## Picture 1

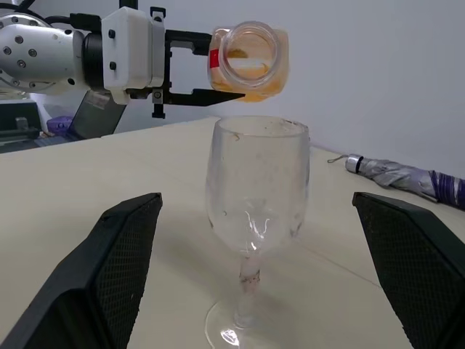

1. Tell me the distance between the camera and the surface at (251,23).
0.201 m
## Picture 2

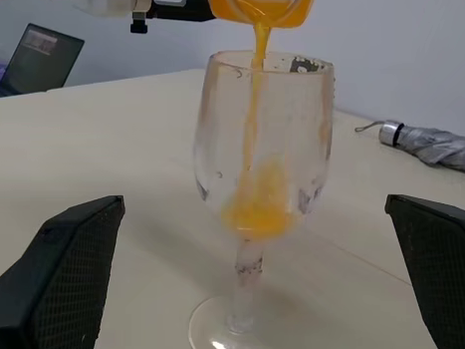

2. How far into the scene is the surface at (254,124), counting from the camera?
0.186 m
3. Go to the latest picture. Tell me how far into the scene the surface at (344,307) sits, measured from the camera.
0.294 m
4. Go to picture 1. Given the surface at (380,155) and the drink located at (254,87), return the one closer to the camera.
the drink located at (254,87)
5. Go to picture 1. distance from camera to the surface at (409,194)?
0.514 m
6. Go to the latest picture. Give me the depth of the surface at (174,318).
0.269 m
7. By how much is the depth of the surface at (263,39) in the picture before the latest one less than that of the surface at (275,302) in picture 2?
0.087 m
